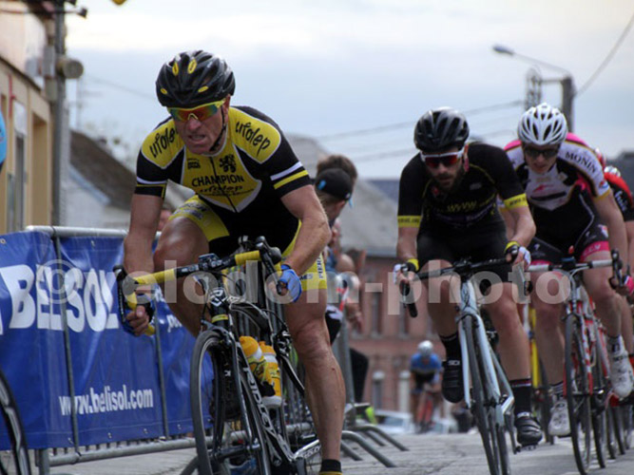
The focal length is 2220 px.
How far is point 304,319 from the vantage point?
10.6 m

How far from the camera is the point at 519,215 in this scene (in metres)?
13.4

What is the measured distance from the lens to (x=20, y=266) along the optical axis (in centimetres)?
1247

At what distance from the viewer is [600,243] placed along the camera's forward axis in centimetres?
1597

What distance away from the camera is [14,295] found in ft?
40.2

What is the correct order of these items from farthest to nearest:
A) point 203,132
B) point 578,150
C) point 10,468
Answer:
point 578,150
point 203,132
point 10,468

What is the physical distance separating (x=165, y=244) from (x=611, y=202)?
19.0ft

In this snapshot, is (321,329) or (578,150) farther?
(578,150)

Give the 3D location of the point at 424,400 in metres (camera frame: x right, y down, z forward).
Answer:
(2.53, 3.84, 52.38)

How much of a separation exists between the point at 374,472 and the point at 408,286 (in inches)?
96.5

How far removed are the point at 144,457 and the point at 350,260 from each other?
2701 mm

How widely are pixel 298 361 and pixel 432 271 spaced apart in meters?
1.44

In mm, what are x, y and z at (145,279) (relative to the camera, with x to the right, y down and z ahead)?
(-711, 176, 9223)

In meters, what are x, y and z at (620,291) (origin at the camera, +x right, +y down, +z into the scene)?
(2.11, 0.37, 15.48)

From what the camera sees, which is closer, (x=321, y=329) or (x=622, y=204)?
(x=321, y=329)

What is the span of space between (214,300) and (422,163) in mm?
4163

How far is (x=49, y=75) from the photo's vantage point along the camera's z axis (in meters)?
37.9

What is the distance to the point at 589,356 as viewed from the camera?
15.1 meters

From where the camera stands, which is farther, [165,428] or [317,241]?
[165,428]

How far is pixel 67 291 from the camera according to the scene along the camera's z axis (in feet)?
43.0

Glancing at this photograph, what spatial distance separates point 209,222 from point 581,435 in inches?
175

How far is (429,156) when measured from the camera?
43.1ft

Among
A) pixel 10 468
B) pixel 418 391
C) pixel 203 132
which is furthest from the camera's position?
pixel 418 391
